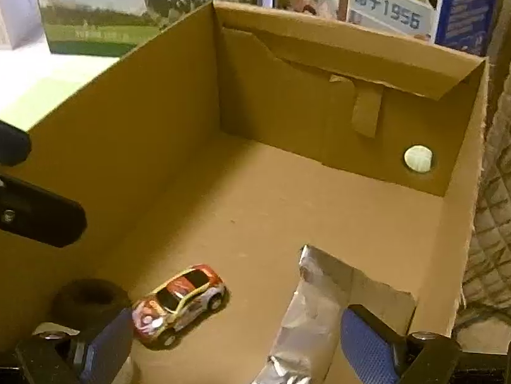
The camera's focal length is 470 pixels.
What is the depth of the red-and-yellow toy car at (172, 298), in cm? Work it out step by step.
True size ≈ 3.0 cm
Edges: (162, 284), (191, 323)
Size in pixels = √((191 - 162)² + (323 - 284)²) = 49 px
Depth = focal length · true size / size in pixels = 470 · 3.0 / 49 = 28.8 cm
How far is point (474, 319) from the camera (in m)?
0.625
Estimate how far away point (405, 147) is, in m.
0.346
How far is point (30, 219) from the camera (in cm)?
14.8
